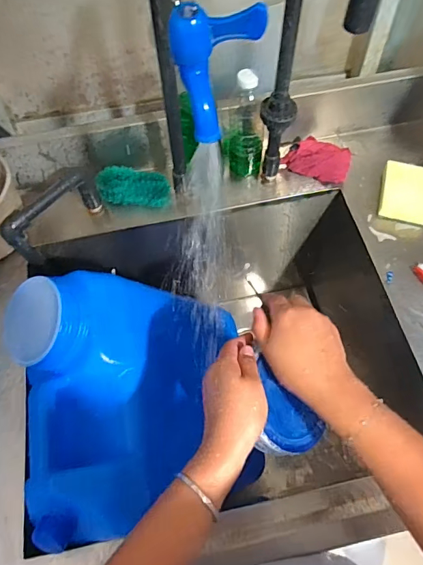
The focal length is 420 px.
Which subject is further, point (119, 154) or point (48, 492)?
point (119, 154)

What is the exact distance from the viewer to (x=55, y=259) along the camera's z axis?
721mm

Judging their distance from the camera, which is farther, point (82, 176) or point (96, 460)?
point (82, 176)

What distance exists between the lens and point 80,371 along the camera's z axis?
0.532 metres

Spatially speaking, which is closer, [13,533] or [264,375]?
[264,375]

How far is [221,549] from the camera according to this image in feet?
1.893

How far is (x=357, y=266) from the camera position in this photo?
0.685m

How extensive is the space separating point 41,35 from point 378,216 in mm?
606

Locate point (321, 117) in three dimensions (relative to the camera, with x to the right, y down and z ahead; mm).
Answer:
(193, -291, 735)

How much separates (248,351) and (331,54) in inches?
23.79

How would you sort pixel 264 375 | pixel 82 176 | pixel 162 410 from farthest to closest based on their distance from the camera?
1. pixel 82 176
2. pixel 162 410
3. pixel 264 375

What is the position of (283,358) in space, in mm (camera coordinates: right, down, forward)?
(71, 75, 418)

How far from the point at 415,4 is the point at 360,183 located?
0.295m

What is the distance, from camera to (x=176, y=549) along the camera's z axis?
351mm

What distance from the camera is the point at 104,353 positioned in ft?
1.746

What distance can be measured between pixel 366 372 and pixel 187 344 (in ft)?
1.240

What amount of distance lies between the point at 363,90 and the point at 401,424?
1.821ft

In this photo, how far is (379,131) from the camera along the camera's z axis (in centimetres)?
75.8

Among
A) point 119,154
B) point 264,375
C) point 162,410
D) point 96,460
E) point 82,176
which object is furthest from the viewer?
point 119,154

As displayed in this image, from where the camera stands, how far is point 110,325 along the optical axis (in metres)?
0.548

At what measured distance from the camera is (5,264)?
2.152 feet

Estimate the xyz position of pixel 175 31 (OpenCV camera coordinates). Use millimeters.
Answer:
(-24, -168, 280)

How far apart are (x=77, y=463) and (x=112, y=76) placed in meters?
0.611
